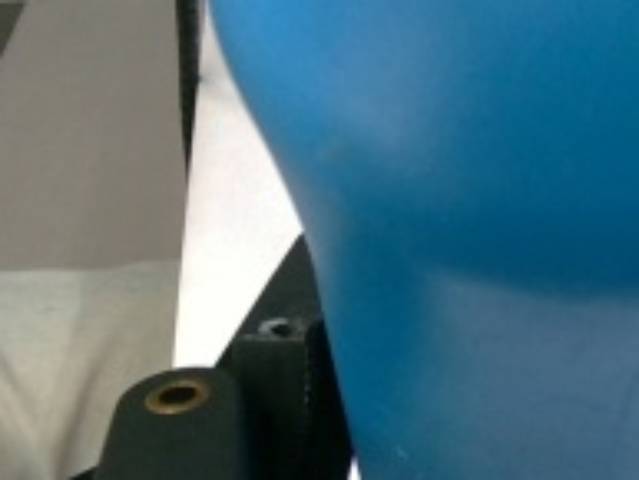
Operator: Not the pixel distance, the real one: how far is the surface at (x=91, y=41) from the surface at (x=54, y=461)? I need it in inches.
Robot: 49.8 inches
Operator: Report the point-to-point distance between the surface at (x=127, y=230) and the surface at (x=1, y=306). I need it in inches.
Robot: 28.9 inches
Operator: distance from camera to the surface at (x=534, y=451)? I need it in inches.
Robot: 2.2 inches
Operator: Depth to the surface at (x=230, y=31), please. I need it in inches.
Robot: 1.8 inches
